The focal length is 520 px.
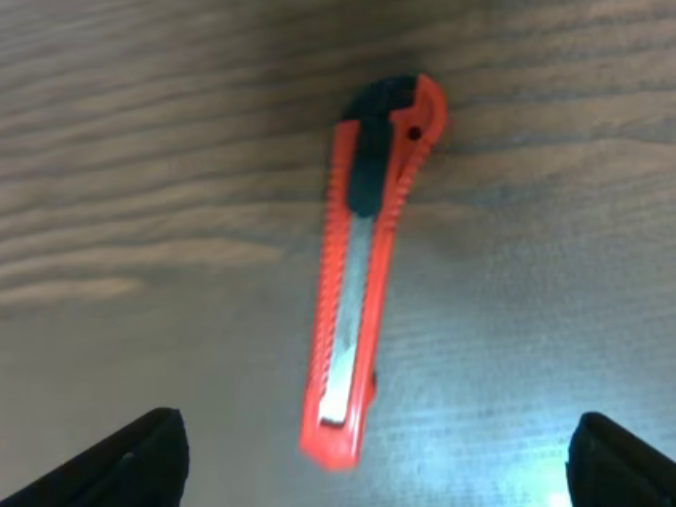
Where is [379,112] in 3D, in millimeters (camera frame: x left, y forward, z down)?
(-15, 178, -48)

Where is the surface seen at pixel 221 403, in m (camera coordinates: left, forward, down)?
(0.047, 0.212, 0.060)

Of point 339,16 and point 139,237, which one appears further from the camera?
point 139,237

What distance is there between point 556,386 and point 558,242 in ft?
0.17

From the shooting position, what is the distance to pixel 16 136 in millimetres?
218

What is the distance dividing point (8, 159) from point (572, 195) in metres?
0.22

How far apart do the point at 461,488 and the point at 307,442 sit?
0.203ft

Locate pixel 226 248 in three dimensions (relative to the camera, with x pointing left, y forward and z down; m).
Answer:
(0.043, 0.206, -0.002)

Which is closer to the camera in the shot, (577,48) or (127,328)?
(577,48)

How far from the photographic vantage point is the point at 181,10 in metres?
0.20

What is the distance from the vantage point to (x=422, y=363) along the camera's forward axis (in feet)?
0.64

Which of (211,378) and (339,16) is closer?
(339,16)

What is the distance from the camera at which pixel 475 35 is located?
0.18 metres

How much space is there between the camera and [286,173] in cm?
19.8

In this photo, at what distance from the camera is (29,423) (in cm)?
23.0

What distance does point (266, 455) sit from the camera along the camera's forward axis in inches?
8.29

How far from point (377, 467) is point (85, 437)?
4.89 inches

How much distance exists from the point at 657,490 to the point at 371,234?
5.07 inches

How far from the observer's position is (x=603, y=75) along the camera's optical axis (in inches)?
6.86

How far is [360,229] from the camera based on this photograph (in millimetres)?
185

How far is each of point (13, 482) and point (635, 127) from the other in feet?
0.95
